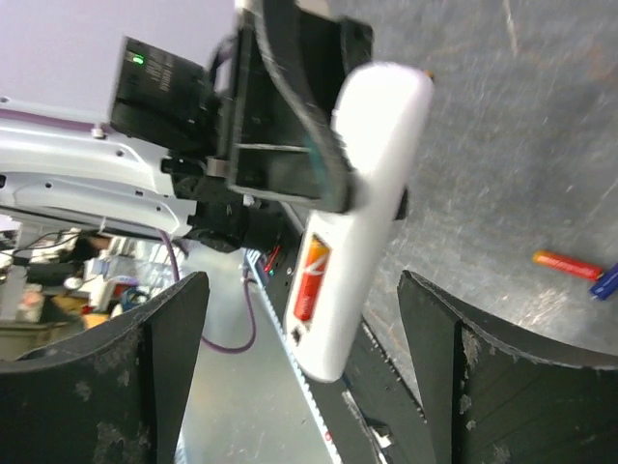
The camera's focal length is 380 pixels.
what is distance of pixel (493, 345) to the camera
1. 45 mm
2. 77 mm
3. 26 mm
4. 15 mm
2
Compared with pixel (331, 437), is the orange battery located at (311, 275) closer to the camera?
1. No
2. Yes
2
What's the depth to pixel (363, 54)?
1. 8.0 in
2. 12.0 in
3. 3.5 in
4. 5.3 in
1
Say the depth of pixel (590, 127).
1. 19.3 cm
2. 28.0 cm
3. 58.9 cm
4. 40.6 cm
2
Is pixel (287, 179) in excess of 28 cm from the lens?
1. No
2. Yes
1
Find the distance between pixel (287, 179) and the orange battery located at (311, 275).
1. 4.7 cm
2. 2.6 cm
1
